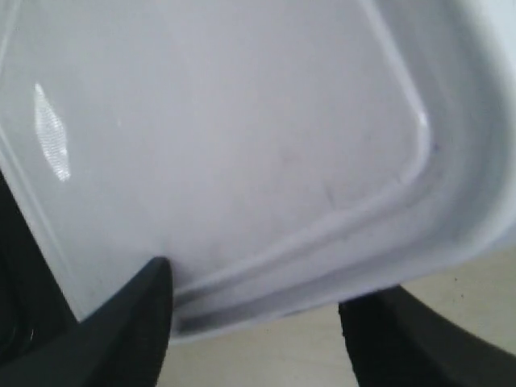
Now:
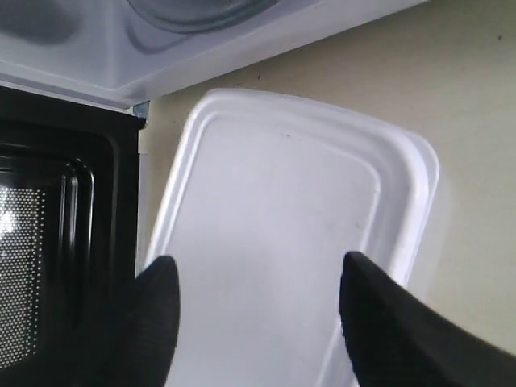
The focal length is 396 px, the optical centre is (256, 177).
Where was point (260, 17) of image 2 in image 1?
out of view
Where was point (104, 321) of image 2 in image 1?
on the gripper
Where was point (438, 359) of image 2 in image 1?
on the gripper
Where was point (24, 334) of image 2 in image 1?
out of view
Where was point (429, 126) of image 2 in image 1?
out of view
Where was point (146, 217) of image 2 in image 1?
out of view
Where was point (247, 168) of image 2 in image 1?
out of view
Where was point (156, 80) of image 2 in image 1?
out of view
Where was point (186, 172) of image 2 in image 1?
out of view
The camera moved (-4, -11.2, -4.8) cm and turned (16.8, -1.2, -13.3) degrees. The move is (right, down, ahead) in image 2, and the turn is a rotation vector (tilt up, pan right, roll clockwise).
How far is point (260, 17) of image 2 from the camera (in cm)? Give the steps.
In image 1: out of view, so can't triangulate
Depth by eye ≈ 20.0 cm
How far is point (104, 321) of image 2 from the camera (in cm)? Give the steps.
In image 1: it moves with the camera, so can't triangulate
Depth by eye ≈ 8.0 cm
